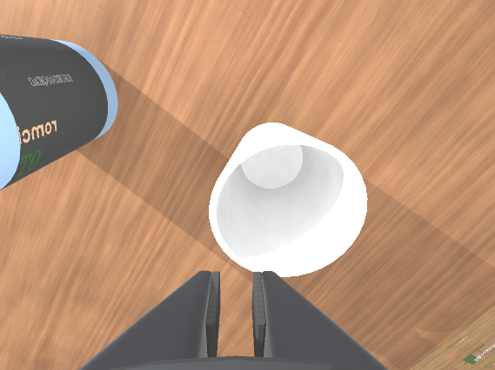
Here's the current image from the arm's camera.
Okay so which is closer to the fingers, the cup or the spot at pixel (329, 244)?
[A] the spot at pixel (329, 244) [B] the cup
A
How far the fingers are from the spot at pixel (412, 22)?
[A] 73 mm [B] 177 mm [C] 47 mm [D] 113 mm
B
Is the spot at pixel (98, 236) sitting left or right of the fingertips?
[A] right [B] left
B
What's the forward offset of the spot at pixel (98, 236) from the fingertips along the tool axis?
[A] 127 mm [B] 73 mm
A
